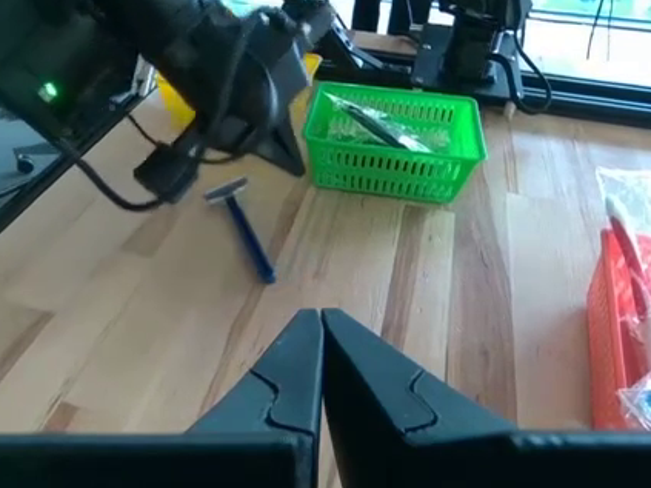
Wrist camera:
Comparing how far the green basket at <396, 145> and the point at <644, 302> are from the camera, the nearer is the point at <644, 302>.
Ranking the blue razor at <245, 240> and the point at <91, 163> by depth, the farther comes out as the point at <91, 163>.
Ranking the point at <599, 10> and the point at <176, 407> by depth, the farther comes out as the point at <599, 10>.
